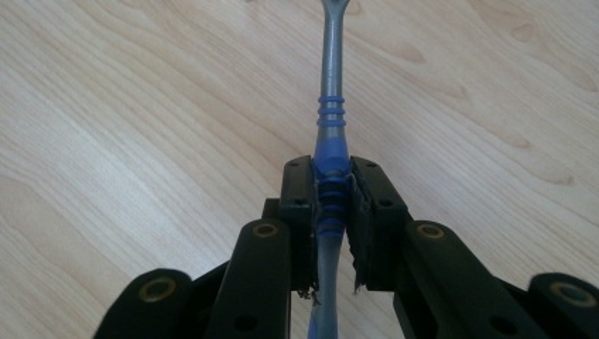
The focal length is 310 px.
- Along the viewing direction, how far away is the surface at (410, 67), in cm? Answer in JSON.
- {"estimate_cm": 19.1}
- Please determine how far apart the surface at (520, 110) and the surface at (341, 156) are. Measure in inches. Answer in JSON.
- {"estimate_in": 6.2}
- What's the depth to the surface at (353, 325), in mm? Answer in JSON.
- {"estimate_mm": 174}
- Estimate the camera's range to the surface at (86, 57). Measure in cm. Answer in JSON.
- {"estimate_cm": 18.6}
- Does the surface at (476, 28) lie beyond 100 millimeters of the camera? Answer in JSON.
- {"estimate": true}
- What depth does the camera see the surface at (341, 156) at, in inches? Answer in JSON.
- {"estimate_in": 4.0}
